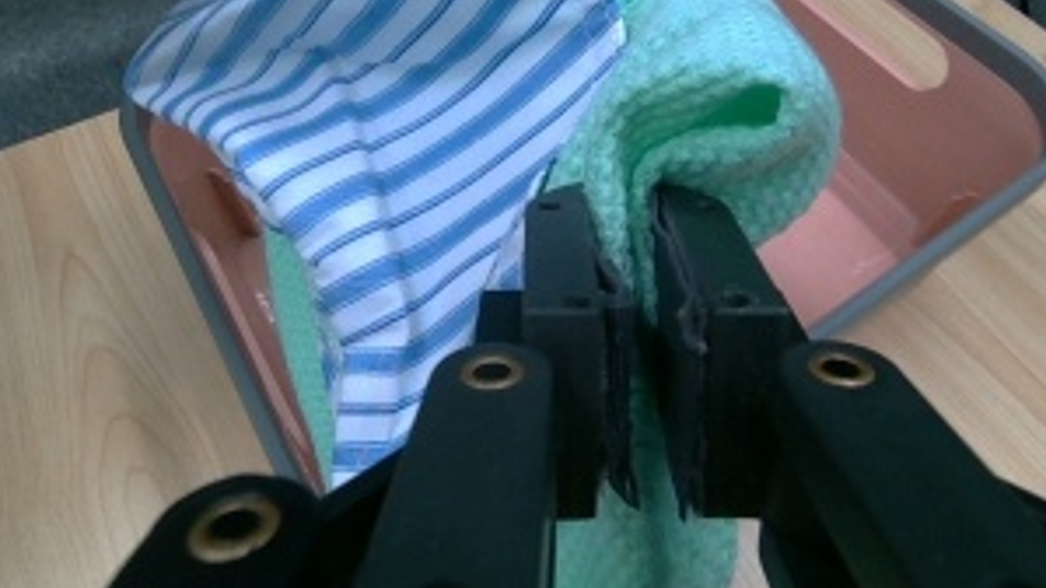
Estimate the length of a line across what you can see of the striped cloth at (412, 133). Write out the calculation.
Real size ~ 6.3 cm
Endpoints: (260, 213), (620, 24)
Apparent size = sqrt((620 - 260)**2 + (213 - 24)**2) = 407 px
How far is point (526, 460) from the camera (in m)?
0.056
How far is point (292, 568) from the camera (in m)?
0.050
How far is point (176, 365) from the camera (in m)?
0.279
